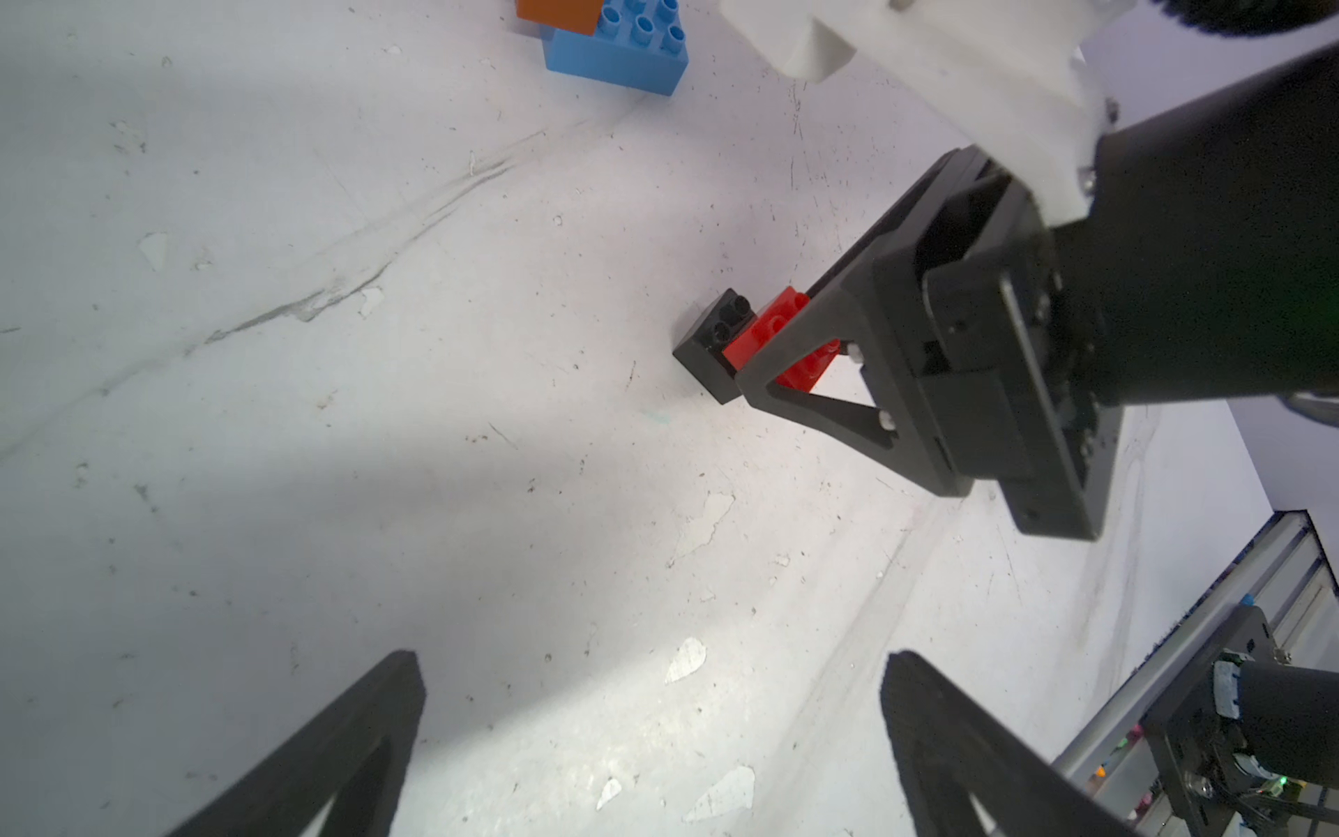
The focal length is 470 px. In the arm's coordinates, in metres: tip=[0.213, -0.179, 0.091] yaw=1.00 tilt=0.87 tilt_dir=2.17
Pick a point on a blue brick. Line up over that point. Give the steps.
Blue brick: at (615, 62)
Where the gripper would land: (569, 636)
Gap right in the image ≈ 0.003 m
Gap up in the image ≈ 0.224 m
Image right, in the arm's axes = (cos(yaw), sin(yaw)) = (cos(1.00), sin(1.00)) = (0.540, 0.841)
Image up, in the arm's axes = (-sin(yaw), cos(yaw)) = (-0.841, 0.540)
Move = gap right · image right + gap up · image up = 0.003 · (0.540, 0.841) + 0.224 · (-0.841, 0.540) = (-0.187, 0.123) m
New position = tip + move = (0.213, -0.179) + (-0.187, 0.123) = (0.026, -0.056) m
Length of the move = √((-0.187)² + 0.123²) = 0.224 m
Lined up to begin with (within 0.02 m)? 0.224 ≥ 0.02, so no
